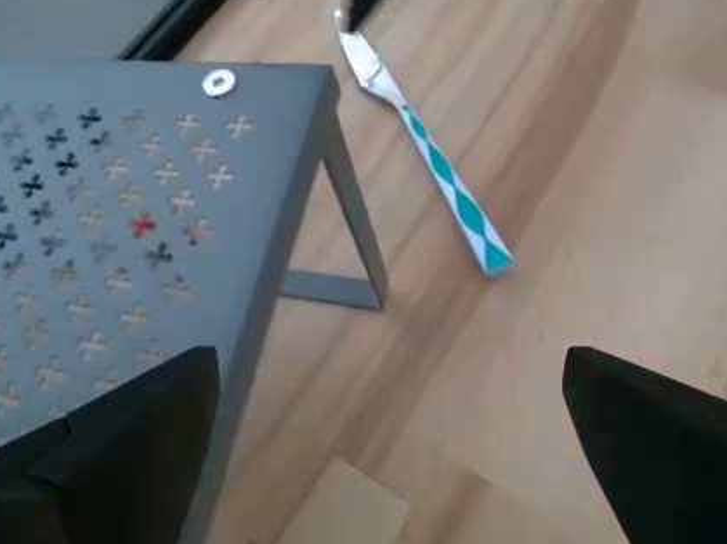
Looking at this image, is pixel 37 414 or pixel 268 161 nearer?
pixel 37 414

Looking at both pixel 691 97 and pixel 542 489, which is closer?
pixel 542 489

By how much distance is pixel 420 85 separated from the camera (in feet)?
1.135

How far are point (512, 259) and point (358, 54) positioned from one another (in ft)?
0.571

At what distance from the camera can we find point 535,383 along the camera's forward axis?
0.257m

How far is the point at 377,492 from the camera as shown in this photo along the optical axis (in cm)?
24.8

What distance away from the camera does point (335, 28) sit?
38.3cm

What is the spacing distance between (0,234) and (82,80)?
55mm

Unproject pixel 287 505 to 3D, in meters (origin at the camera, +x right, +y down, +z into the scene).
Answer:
(-0.035, 0.106, 0.252)

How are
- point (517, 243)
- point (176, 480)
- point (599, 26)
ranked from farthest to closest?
point (599, 26)
point (517, 243)
point (176, 480)

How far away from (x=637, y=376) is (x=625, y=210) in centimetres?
22.1

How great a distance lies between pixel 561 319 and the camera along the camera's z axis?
26.8 centimetres

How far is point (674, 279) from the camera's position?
0.875ft

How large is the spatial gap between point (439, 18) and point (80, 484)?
1.214 feet

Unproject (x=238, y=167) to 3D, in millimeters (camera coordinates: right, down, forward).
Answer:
(-32, -27, 143)

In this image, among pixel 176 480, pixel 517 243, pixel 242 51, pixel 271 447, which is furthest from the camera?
pixel 242 51

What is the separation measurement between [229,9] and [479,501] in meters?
0.371

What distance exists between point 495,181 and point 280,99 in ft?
0.596

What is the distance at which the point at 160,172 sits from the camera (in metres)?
0.147

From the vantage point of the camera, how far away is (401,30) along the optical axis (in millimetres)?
369

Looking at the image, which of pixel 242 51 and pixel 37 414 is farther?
pixel 242 51

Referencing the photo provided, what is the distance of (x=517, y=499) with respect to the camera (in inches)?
9.33

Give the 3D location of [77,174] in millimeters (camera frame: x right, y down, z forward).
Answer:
(-79, -27, 152)
